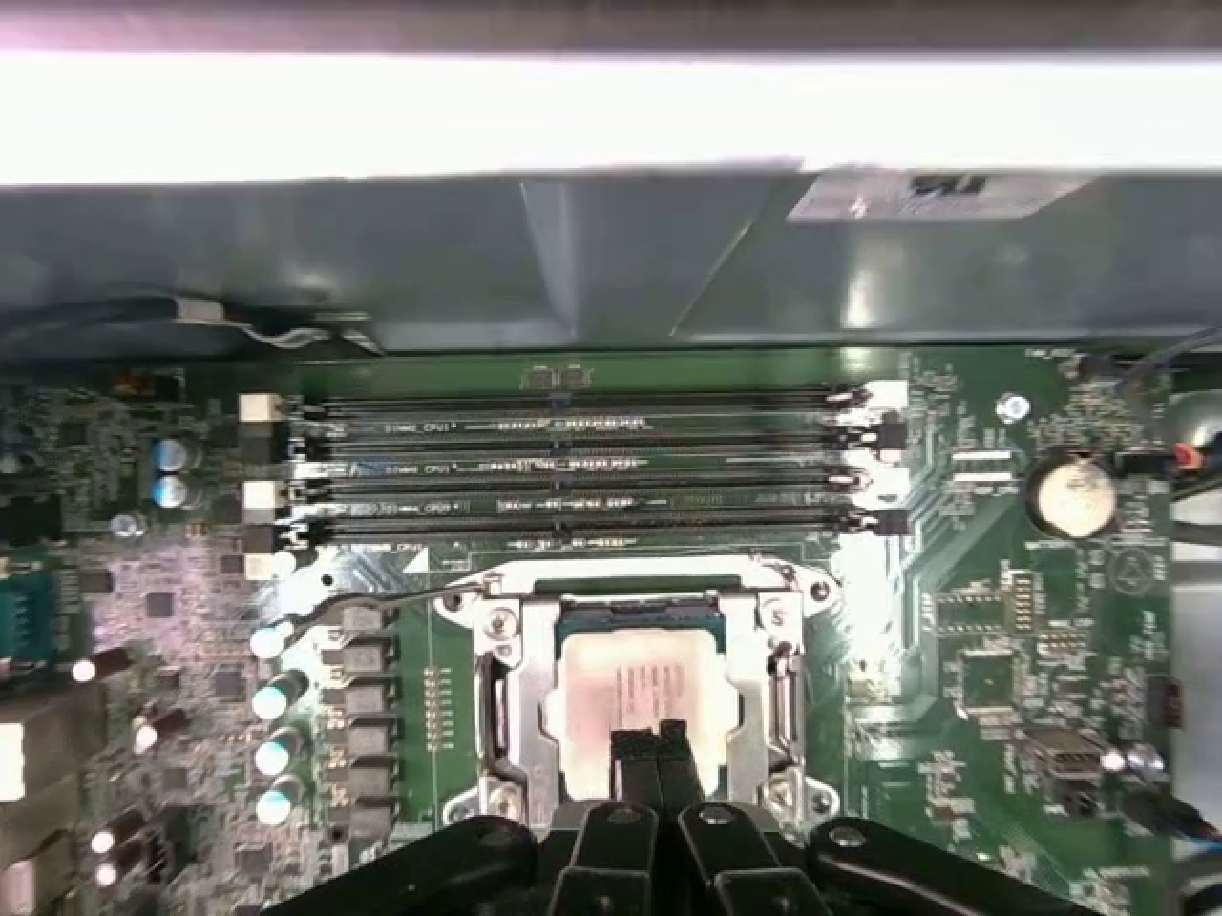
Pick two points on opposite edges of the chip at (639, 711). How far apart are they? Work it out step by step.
Real size ≈ 4.8 cm
Edges: (544, 716), (737, 707)
Size in pixels = √((737 - 544)² + (716 - 707)²) = 193 px
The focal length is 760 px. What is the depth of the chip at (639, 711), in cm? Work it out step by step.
Depth = focal length · real size / size in pixels = 760 · 4.8 / 193 = 18.9 cm
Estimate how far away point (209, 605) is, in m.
0.19
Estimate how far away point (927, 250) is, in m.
0.11
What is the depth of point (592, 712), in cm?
18.7
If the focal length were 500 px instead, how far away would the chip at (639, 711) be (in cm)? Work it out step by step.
Depth = focal length · real size / size in pixels = 500 · 4.8 / 193 = 12.4 cm
